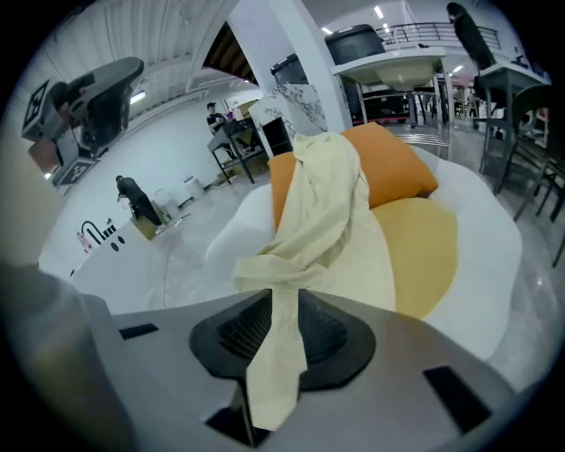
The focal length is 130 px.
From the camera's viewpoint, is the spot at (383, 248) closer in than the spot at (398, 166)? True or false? True.
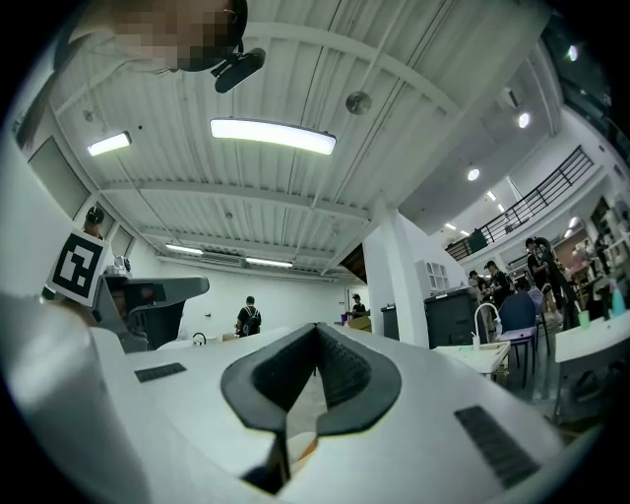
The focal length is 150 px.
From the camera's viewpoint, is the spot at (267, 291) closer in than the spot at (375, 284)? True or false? False.
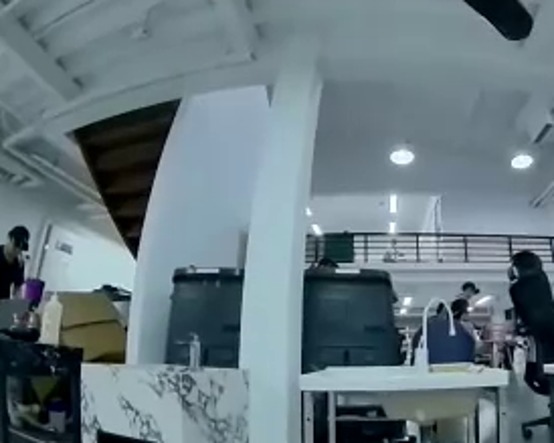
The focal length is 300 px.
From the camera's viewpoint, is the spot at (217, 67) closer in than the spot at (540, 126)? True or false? True.
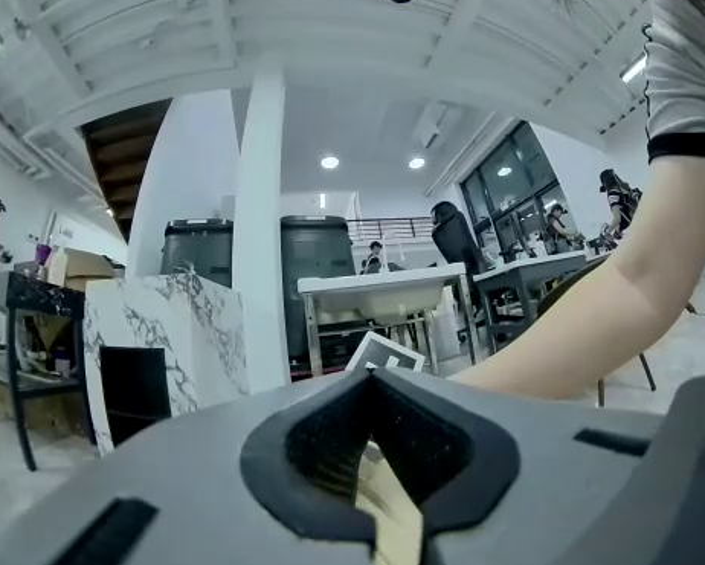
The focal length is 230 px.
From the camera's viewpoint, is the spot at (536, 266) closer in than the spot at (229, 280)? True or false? True.
